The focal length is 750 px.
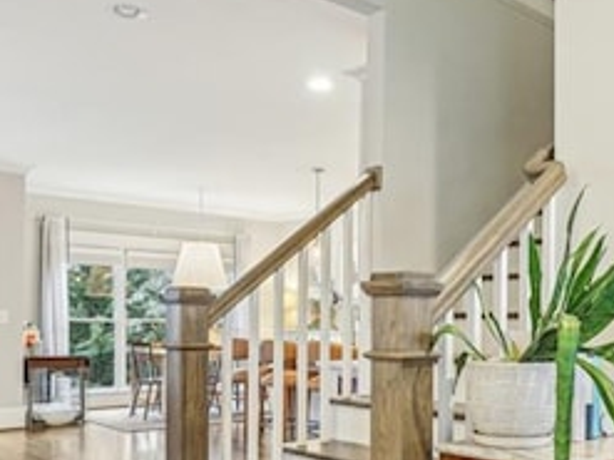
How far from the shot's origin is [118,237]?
32.7ft

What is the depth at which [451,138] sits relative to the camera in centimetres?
354

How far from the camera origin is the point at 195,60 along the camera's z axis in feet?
15.9

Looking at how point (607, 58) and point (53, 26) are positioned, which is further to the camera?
point (53, 26)

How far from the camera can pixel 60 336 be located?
9001mm

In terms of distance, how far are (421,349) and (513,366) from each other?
0.77 ft

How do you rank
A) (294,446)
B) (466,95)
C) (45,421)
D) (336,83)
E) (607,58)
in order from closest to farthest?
1. (607,58)
2. (294,446)
3. (466,95)
4. (336,83)
5. (45,421)

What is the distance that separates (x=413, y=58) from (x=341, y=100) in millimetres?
2140

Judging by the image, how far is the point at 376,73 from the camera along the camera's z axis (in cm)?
337

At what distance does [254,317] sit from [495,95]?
1727 millimetres

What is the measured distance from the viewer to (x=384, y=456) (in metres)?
1.86

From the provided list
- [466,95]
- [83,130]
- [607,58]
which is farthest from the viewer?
[83,130]

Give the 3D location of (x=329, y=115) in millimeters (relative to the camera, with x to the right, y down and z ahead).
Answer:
(203, -857, 5975)

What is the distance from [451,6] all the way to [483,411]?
7.83 feet

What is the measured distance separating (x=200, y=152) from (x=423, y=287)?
5711 mm

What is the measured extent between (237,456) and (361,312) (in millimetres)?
2514

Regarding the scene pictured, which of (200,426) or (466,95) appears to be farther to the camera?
(466,95)

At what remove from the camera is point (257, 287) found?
2958 mm

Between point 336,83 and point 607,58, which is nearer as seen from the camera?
point 607,58

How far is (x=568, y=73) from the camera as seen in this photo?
2.63m

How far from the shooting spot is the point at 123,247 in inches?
396

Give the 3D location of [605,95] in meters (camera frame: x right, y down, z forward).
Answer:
(1.01, -0.45, 2.49)

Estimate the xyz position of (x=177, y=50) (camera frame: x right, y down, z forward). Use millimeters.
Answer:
(-729, -1020, 4698)
